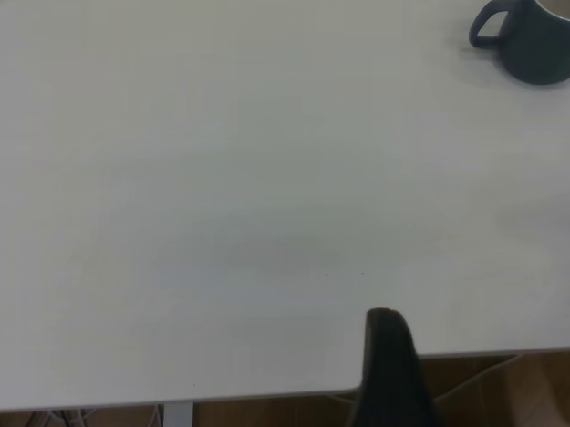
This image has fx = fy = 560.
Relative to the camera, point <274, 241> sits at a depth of 49.2 cm.
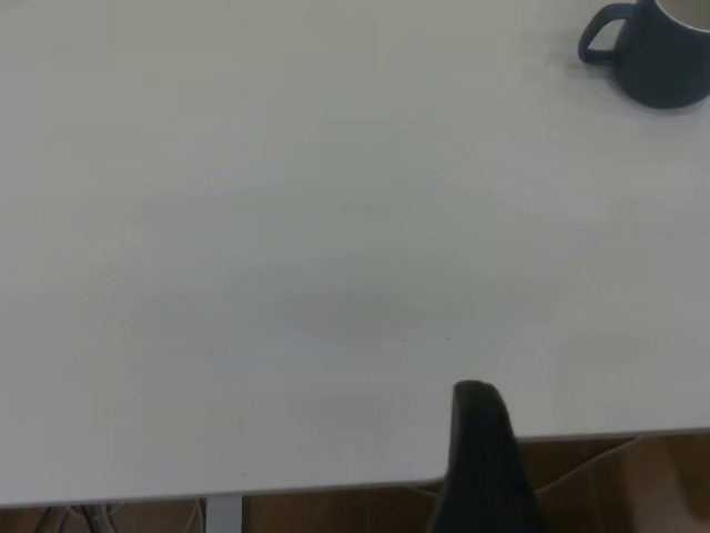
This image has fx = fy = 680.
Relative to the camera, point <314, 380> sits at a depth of 46.7 cm.
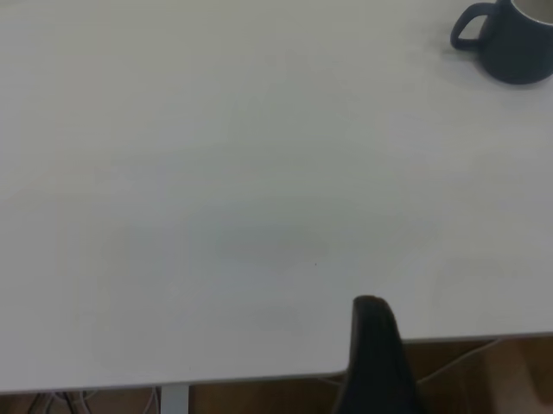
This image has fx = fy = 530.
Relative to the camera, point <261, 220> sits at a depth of 49.8 cm.
